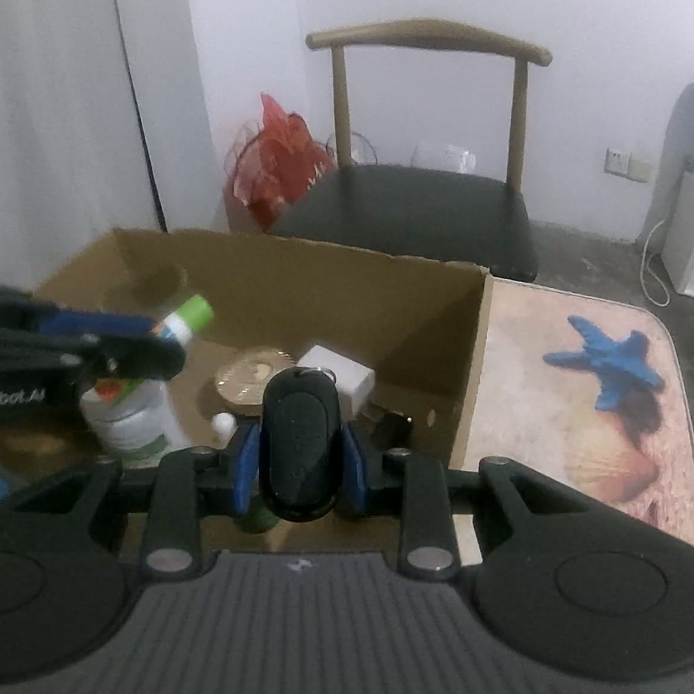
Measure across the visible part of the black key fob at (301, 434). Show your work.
True size ≈ 4.5 cm
Edges: (300, 522), (303, 367)
Apparent size = √((303 - 300)² + (522 - 367)²) = 155 px
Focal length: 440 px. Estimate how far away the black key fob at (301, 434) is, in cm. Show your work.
Depth = focal length · true size / apparent size = 440 · 4.5 / 155 = 12.8 cm
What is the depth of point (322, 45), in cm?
67.1
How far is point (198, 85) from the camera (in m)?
1.021
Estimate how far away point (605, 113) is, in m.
1.026
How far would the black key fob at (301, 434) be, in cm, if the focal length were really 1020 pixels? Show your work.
Depth = focal length · true size / apparent size = 1020 · 4.5 / 155 = 29.6 cm
